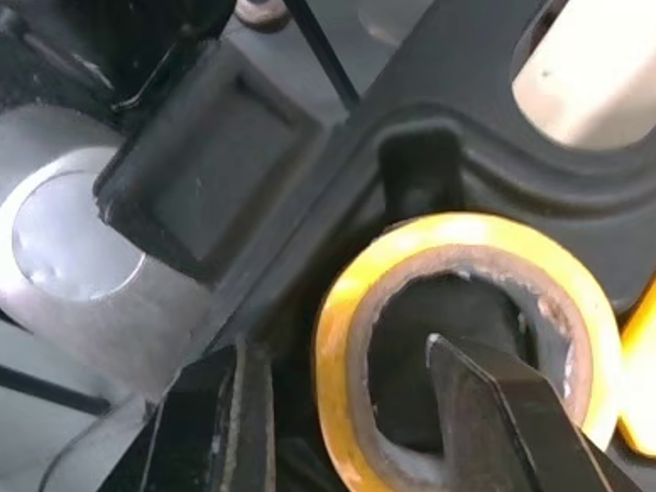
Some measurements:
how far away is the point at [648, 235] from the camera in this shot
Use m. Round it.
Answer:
About 0.11 m from the camera.
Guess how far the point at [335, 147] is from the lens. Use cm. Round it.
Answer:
It's roughly 11 cm from the lens.
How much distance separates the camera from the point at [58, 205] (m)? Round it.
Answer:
The point at [58, 205] sits about 0.25 m away.
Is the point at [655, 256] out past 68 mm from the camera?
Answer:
Yes.
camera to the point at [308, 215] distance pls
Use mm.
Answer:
110 mm or so.
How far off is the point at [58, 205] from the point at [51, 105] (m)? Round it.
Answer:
They're about 0.07 m apart.
